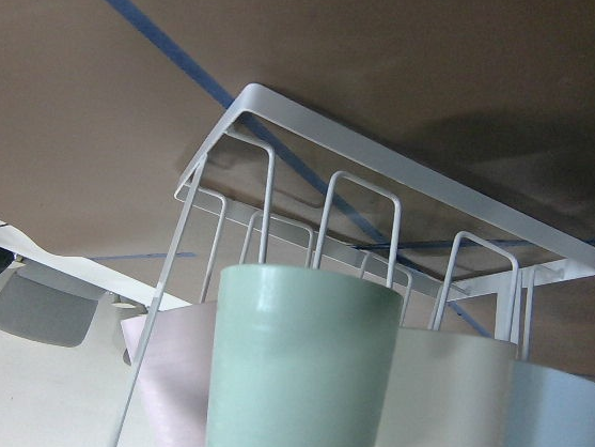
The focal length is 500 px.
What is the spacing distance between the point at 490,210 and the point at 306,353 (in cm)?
14.5

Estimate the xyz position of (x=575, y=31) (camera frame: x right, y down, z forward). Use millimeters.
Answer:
(89, -61, 160)

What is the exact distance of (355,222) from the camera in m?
0.334

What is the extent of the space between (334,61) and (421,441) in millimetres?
157

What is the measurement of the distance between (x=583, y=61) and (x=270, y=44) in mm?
112

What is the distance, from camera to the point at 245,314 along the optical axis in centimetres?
17.3

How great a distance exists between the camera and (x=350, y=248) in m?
0.372

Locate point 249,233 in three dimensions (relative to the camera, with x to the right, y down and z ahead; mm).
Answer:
(-30, 6, 314)

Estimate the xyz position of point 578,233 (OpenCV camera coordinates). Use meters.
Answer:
(0.157, 0.006, 0.281)

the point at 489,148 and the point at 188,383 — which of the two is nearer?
the point at 489,148

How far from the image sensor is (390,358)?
0.187 meters

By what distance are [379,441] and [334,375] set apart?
0.204ft

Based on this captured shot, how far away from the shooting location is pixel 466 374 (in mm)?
205

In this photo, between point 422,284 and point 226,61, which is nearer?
point 226,61

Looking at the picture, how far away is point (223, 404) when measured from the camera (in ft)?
0.570

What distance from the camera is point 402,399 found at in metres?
0.209

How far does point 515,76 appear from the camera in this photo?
184mm

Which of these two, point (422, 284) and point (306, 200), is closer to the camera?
point (306, 200)

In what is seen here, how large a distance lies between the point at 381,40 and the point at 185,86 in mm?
98

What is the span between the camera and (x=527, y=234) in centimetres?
26.8

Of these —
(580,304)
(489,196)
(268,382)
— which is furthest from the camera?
(580,304)

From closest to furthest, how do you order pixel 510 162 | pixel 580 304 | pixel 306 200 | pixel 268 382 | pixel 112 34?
1. pixel 268 382
2. pixel 112 34
3. pixel 510 162
4. pixel 306 200
5. pixel 580 304

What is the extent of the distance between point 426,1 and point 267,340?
0.405ft
